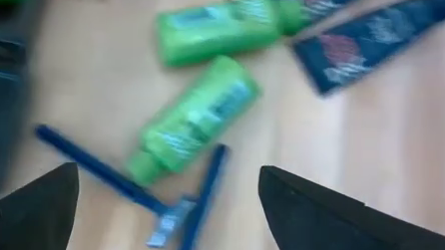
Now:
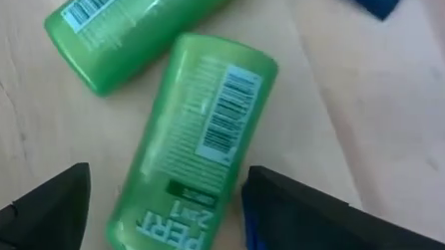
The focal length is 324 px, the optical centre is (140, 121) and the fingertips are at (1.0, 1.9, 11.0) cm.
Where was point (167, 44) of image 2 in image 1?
[212, 56]
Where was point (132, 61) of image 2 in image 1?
[194, 56]
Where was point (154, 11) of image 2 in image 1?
[215, 38]
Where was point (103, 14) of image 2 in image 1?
[190, 26]
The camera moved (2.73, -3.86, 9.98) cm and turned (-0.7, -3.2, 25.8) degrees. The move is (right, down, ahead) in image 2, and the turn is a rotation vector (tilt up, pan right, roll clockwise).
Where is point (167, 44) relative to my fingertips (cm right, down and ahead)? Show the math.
Same point in image 1: (212, 56)
Lens distortion: small
Without the rotation = (212, 56) rotated by (0.7, 3.2, -25.8) degrees = (194, 22)
Disparity in x = 194 − 167 = 27 px
Pixels from centre = 194 − 140 = 54 px
Depth = (focal length × move right − pixels from centre × move ahead) / disparity = (324 × 2.73 − 54 × 9.98) / 27 = (884.52 − 538.92) / 27 = 345.6 / 27 = 12.8 cm
Right of the camera = (x − centre x) × depth / focal length = (167 − 140) × 12.8 / 324 = 1.1 cm
Down from the camera = (y − centre y) × depth / focal length = (44 − 121) × 12.8 / 324 = -3.0 cm
From the fingertips = (right, down, depth) − fingertips = (1.1, -3.0, 12.8) − (1.0, 1.9, 11.0) = (0.1, -4.9, 1.8) cm
Between the fingers? no
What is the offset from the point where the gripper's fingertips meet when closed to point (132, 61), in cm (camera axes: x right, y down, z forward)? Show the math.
Same point in image 1: (194, 56)
Lens distortion: small
Without the rotation = (194, 56) rotated by (0.7, 3.2, -25.8) degrees = (177, 30)
Disparity in x = 177 − 132 = 45 px
Pixels from centre = 177 − 140 = 37 px
Depth = (focal length × move right − pixels from centre × move ahead) / disparity = (324 × 2.73 − 37 × 9.98) / 45 = (884.52 − 369.26) / 45 = 515.26 / 45 = 11.5 cm
Right of the camera = (x − centre x) × depth / focal length = (132 − 140) × 11.5 / 324 = -0.3 cm
Down from the camera = (y − centre y) × depth / focal length = (61 − 121) × 11.5 / 324 = -2.1 cm
From the fingertips = (right, down, depth) − fingertips = (-0.3, -2.1, 11.5) − (1.0, 1.9, 11.0) = (-1.3, -4.0, 0.5) cm
Between the fingers? no
